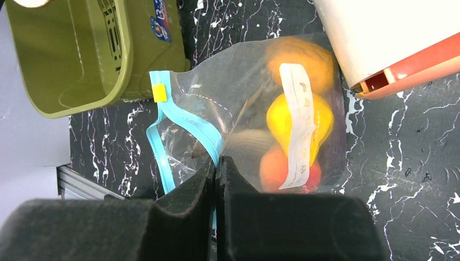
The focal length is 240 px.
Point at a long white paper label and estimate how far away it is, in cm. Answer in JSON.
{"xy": [294, 76], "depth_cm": 22.0}
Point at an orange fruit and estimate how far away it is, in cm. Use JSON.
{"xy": [289, 50], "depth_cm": 24.1}
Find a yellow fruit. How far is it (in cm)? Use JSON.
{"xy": [278, 113], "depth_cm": 20.2}
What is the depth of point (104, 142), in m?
0.603
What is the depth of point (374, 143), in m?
0.330
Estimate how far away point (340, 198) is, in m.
0.034
